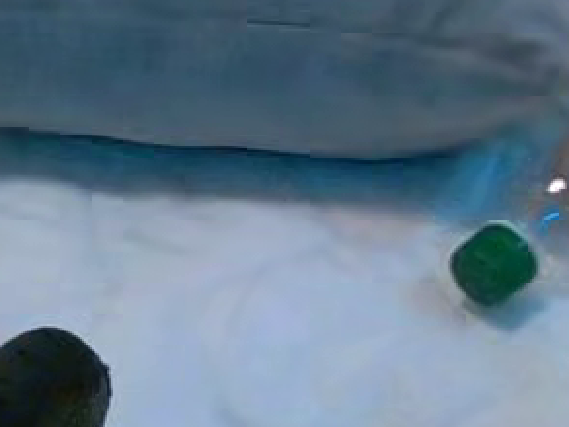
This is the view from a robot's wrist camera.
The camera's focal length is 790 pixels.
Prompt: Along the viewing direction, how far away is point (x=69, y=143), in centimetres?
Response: 45.8 centimetres.

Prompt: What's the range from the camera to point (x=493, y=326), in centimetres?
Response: 31.9 centimetres.

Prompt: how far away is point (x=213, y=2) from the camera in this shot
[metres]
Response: 0.339 metres.

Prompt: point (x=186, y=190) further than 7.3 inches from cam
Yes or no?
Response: Yes.

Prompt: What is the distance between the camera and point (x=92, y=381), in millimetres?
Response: 94 millimetres.

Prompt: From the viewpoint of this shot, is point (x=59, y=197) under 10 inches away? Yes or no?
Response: No.

